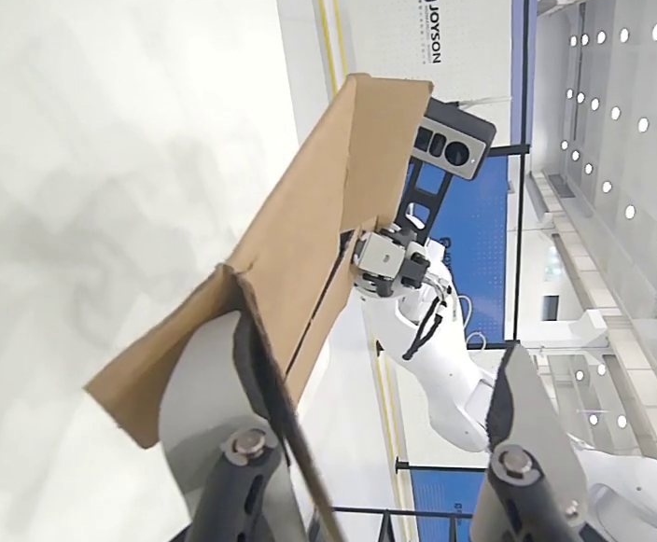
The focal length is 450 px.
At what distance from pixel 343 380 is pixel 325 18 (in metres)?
2.203

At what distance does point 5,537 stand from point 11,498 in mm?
21

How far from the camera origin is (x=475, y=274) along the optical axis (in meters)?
3.238

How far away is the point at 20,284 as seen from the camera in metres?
0.271

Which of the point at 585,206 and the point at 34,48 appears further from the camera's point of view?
the point at 585,206

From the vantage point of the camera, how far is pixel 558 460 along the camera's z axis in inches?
3.21

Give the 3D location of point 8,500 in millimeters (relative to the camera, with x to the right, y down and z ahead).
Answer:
(-177, 124, 242)

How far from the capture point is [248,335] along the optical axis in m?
0.117

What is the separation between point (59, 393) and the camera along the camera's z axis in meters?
0.286

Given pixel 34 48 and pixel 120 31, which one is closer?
pixel 34 48

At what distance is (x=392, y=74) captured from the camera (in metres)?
3.000

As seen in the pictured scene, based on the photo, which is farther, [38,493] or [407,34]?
[407,34]

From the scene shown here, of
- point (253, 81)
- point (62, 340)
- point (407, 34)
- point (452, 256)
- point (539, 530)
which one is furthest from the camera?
point (452, 256)

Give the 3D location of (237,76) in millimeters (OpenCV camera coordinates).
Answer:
(-96, -207, 540)

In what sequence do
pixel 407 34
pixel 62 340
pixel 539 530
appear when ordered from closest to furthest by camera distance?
1. pixel 539 530
2. pixel 62 340
3. pixel 407 34

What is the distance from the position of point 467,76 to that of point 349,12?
0.803m

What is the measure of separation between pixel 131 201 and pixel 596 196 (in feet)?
24.090

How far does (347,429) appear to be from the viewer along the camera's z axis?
2.865 meters

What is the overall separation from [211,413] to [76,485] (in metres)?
0.257

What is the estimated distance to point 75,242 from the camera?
31.3 cm

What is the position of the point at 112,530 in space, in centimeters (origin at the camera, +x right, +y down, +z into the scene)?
(-15.8, 18.4, 31.0)

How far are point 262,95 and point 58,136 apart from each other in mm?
330

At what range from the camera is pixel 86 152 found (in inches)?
12.98
